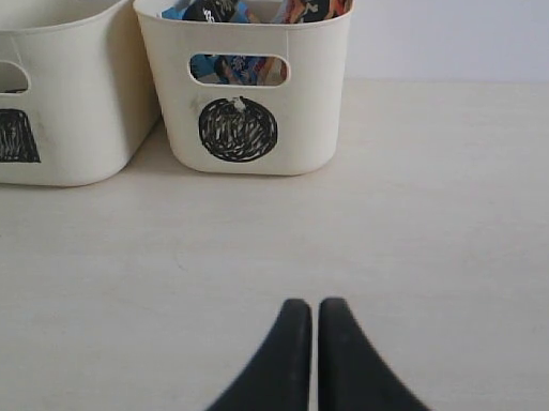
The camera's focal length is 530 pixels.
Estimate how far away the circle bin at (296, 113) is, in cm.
43.1
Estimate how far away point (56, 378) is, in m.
0.31
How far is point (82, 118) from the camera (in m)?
0.43
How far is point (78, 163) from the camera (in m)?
0.45
